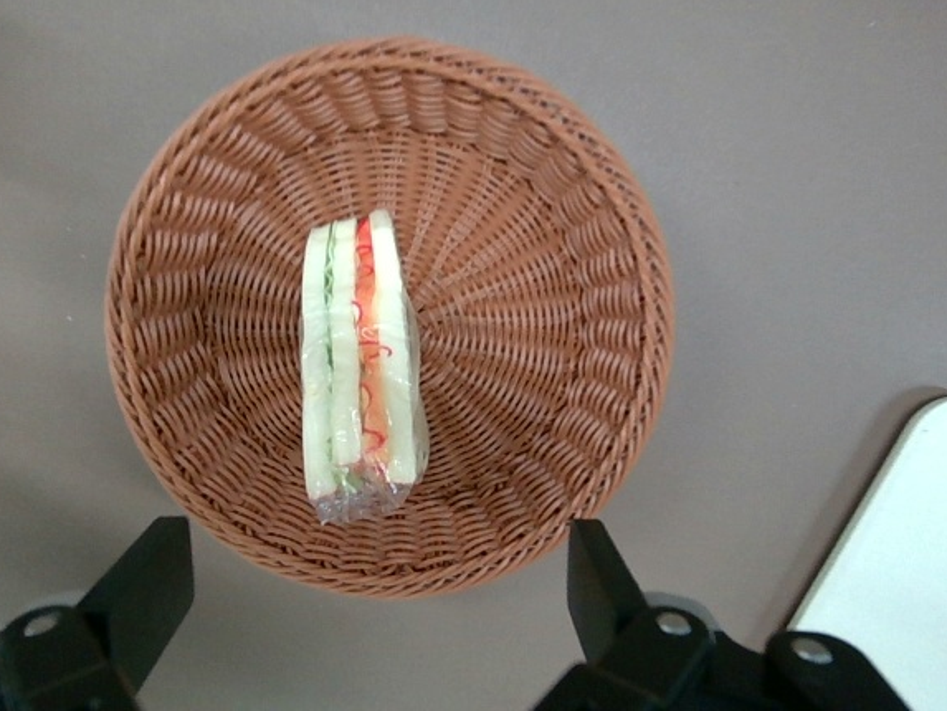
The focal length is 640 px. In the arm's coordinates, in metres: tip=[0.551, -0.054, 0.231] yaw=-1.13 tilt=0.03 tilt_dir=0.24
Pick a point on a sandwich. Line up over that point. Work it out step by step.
Sandwich: pixel (364, 366)
Going straight down, the gripper lands at: (401, 406)
Gap right in the picture ≈ -0.017 m
Gap up in the picture ≈ 0.016 m
Picture right, in the arm's axes = (cos(yaw), sin(yaw)) = (cos(-1.13), sin(-1.13)) = (0.427, -0.904)
Picture up, in the arm's axes = (-sin(yaw), cos(yaw)) = (0.904, 0.427)
Move = gap right × picture right + gap up × picture up = -0.017 × (0.427, -0.904) + 0.016 × (0.904, 0.427) = (0.007, 0.022) m
Goal = tip + move = (0.551, -0.054) + (0.007, 0.022) = (0.558, -0.032) m
Distance to move = √(0.007² + 0.022²) = 0.023 m
Lined up before the move (within 0.02 m)? 0.023 ≥ 0.02, so no
